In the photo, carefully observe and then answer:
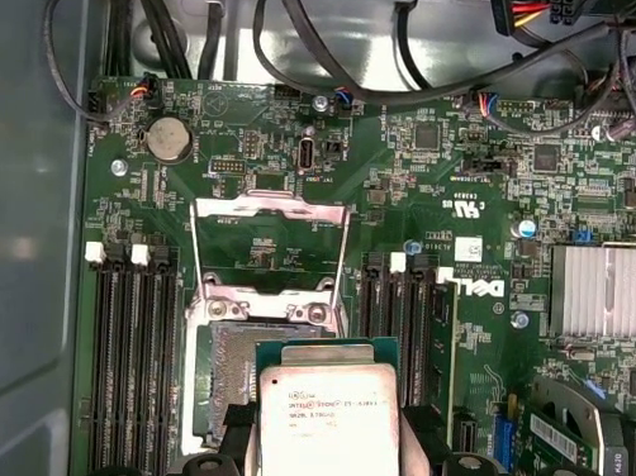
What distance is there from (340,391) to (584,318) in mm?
148

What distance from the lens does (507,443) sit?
23.5cm

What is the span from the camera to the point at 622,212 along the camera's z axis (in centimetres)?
24.8

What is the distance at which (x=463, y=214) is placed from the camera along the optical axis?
0.801ft

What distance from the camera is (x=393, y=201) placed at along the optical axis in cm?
24.3

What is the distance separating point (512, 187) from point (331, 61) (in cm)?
11.1

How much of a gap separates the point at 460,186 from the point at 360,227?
5.2 centimetres

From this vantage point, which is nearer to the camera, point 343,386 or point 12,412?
point 343,386

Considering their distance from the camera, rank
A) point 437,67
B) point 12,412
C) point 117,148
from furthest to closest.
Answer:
point 437,67 → point 117,148 → point 12,412

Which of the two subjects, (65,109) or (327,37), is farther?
(327,37)

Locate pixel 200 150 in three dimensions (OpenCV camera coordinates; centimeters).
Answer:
(-5.6, -4.2, 23.8)

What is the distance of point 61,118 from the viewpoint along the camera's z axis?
0.698 ft

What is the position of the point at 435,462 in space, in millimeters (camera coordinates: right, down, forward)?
(26, 50, 113)

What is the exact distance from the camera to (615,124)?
24.4 cm

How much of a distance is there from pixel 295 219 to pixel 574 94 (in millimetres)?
150

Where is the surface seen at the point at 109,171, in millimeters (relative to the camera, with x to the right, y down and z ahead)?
(-100, -32, 236)

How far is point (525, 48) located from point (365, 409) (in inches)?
8.11

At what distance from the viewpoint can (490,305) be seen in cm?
24.5

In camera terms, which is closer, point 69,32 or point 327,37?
point 69,32

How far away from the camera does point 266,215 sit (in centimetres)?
24.0

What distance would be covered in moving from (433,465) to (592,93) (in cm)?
20.6

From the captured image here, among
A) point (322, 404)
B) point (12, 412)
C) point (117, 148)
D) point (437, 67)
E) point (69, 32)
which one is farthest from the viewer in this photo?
point (437, 67)

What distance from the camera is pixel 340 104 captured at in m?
0.240
